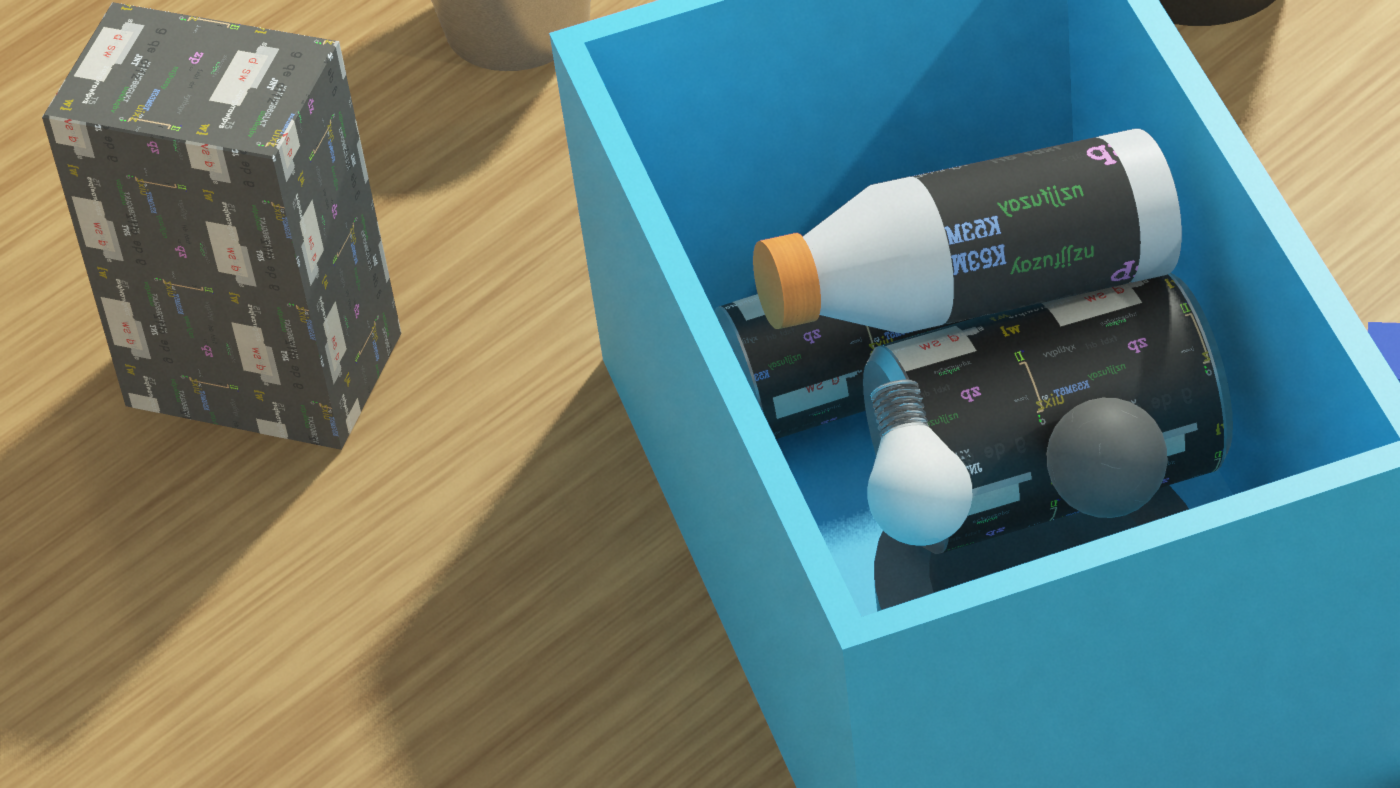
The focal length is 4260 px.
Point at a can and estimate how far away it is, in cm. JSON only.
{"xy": [1050, 371], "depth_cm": 142.9}
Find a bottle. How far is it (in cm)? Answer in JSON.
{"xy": [981, 238], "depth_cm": 140.9}
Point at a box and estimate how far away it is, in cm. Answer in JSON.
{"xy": [226, 222], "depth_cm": 152.2}
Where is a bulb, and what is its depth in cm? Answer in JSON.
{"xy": [914, 471], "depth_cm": 138.9}
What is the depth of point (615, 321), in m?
1.556
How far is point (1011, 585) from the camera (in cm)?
130.9
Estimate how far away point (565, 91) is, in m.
1.501
